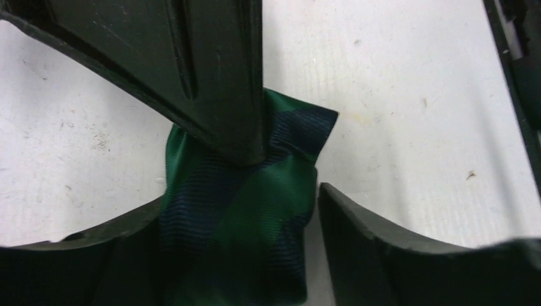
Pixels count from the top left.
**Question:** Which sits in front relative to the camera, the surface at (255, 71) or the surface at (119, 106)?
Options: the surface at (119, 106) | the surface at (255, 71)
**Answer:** the surface at (255, 71)

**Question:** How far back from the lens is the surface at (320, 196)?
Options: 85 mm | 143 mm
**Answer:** 143 mm

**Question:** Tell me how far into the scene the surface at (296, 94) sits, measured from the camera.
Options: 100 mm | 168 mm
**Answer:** 168 mm

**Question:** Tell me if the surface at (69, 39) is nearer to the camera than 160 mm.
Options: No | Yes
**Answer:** Yes

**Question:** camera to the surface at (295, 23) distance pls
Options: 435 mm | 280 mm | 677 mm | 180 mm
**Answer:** 180 mm

